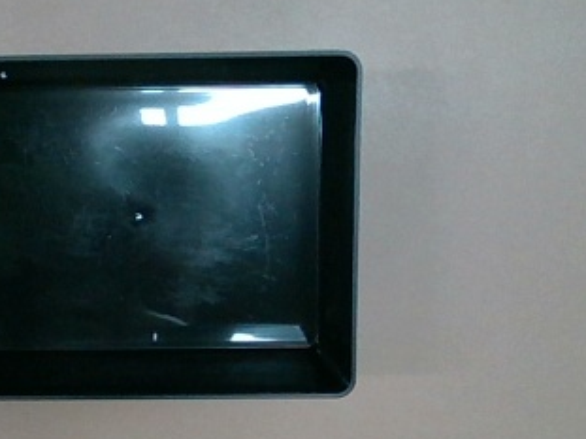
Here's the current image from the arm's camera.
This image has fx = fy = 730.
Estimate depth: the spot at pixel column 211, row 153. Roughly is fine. 60 centimeters.
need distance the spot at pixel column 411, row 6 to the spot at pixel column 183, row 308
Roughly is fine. 31 centimeters.
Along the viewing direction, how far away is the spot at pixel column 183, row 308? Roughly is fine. 61 centimeters.
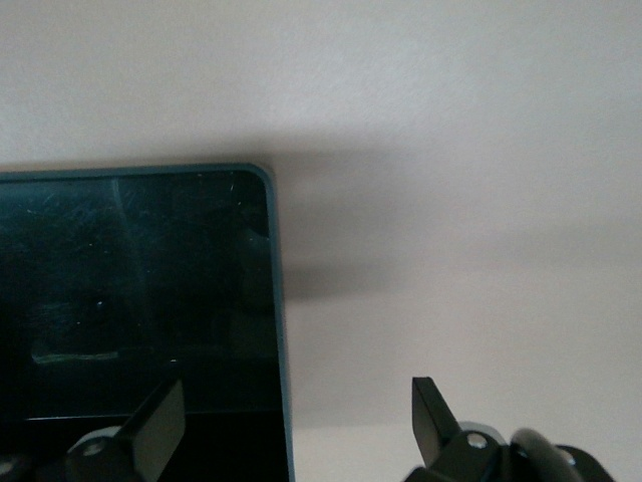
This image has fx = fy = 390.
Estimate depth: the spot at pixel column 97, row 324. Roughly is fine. 33 centimeters.
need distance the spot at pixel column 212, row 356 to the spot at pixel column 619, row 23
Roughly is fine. 40 centimeters.
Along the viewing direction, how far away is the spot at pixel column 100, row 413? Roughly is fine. 35 centimeters.
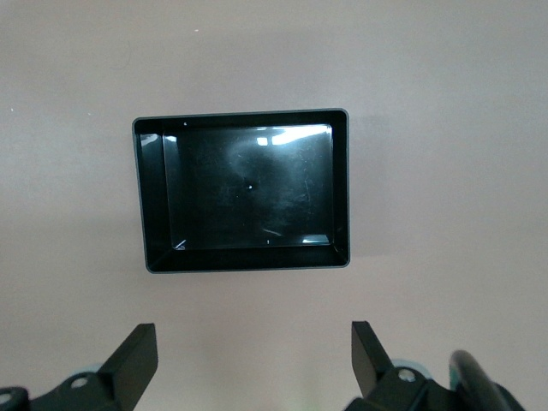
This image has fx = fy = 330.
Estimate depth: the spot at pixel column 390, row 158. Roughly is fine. 59 centimeters.
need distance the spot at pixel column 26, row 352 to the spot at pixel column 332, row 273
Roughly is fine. 63 centimeters.
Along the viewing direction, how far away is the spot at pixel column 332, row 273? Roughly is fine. 62 centimeters.
